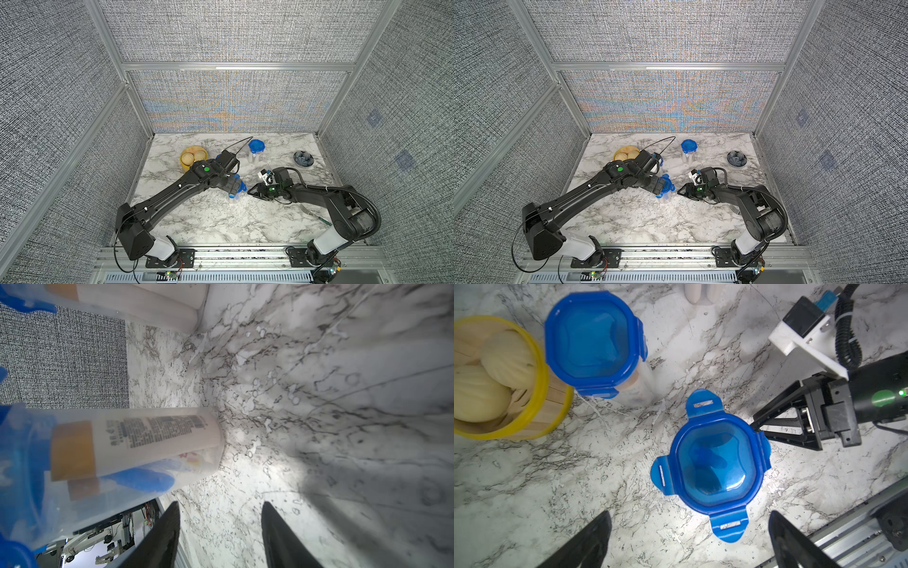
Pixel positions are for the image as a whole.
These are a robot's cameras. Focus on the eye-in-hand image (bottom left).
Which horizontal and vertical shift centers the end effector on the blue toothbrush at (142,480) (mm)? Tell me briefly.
56 mm to the left and 4 mm up should do it.

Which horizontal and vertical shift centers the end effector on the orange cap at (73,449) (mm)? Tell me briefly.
82 mm to the left and 36 mm up should do it.

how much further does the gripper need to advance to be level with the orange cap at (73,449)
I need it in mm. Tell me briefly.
Around 9 mm to go.

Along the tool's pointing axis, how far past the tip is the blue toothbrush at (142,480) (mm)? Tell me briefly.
19 mm from the fingertips.

